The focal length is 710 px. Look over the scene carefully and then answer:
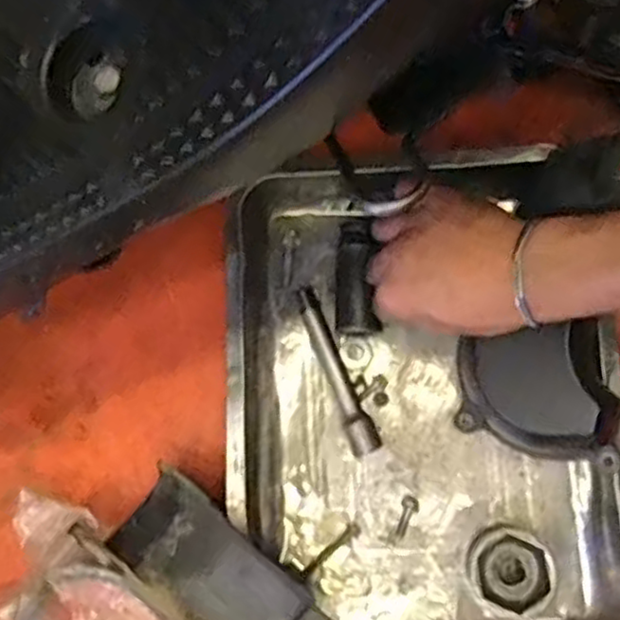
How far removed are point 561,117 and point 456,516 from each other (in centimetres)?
30.4

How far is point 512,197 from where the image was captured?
50.5cm

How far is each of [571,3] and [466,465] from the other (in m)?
0.358

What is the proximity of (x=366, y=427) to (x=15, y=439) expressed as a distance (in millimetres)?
251

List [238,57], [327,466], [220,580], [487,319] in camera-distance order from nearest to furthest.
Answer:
[238,57]
[487,319]
[220,580]
[327,466]

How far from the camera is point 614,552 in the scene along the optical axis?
45.4 centimetres

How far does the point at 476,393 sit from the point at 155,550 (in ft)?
0.748

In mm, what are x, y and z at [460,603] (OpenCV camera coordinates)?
(100, 195, 473)

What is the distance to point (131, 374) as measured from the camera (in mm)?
527

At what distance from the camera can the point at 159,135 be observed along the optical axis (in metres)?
0.219

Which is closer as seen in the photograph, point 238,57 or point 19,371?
point 238,57

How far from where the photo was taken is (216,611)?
443mm

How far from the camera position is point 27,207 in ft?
0.772

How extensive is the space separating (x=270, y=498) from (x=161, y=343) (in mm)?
139

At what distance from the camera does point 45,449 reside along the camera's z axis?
1.692ft

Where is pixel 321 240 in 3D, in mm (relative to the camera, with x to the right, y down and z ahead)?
(9, -51, 520)

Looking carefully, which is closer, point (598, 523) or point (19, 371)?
point (598, 523)

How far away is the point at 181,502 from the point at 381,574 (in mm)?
142

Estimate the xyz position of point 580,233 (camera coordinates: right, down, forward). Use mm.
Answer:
(138, -39, 356)

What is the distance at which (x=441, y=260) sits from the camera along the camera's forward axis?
0.400 meters

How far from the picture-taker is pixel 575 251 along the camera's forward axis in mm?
356

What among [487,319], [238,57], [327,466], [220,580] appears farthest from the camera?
[327,466]

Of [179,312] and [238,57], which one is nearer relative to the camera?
[238,57]
